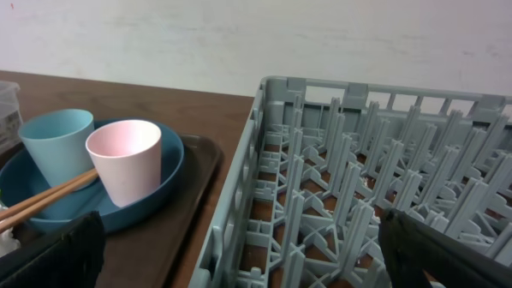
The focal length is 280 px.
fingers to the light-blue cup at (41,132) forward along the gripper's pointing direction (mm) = 223
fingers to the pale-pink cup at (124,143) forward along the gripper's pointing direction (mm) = 217
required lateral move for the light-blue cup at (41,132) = left
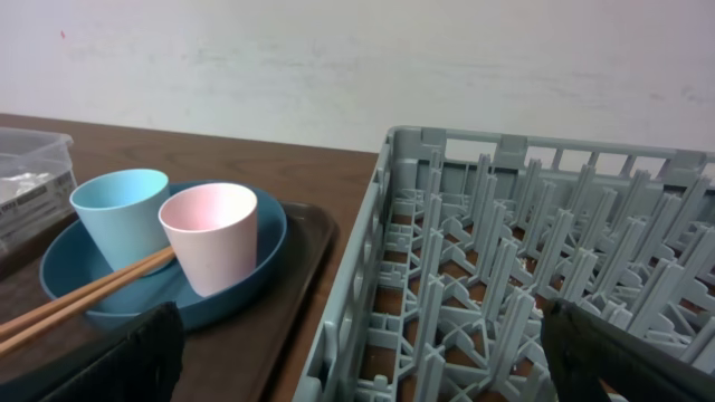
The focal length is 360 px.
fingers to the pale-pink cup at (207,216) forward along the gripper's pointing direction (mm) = 215
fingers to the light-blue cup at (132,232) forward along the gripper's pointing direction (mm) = 188
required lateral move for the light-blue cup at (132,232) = left
